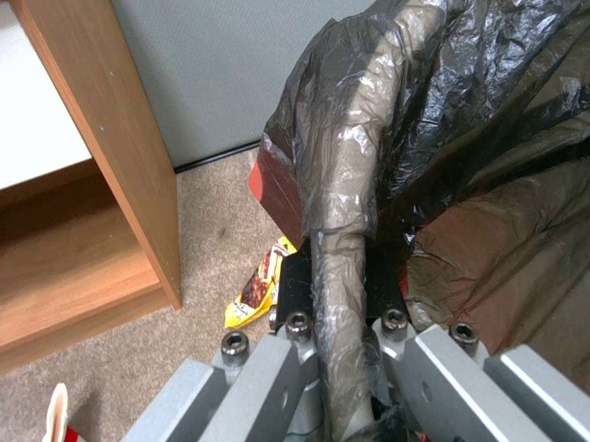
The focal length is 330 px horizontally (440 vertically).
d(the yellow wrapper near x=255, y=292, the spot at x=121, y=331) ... 249 millimetres
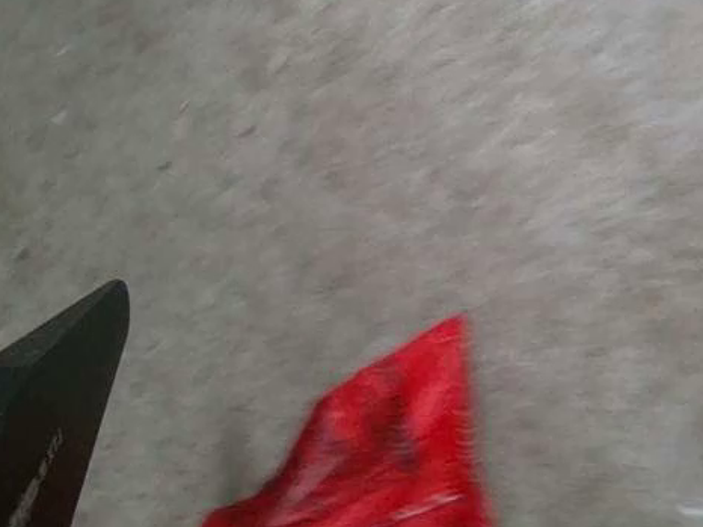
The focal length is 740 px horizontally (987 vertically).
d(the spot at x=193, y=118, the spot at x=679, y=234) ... 110 millimetres
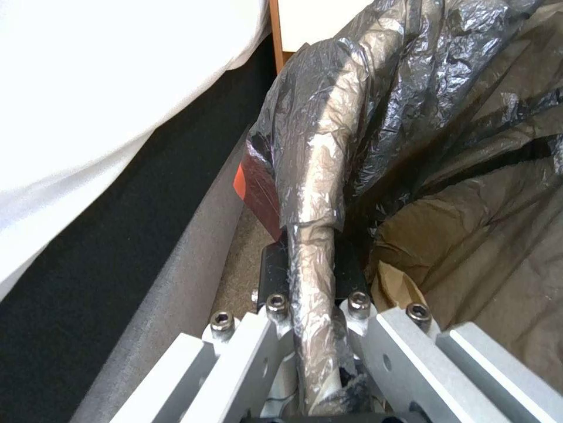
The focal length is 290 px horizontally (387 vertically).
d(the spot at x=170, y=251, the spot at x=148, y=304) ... 54 millimetres
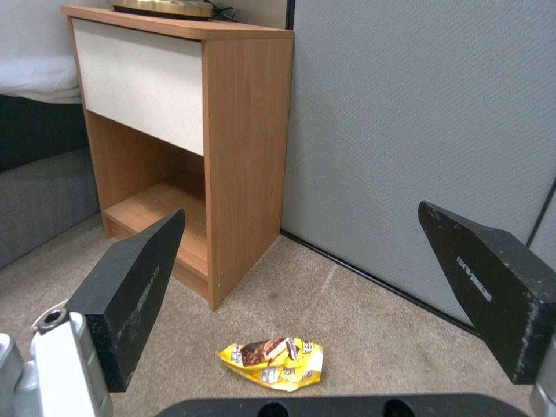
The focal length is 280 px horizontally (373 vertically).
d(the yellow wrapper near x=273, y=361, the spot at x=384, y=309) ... 308 millimetres
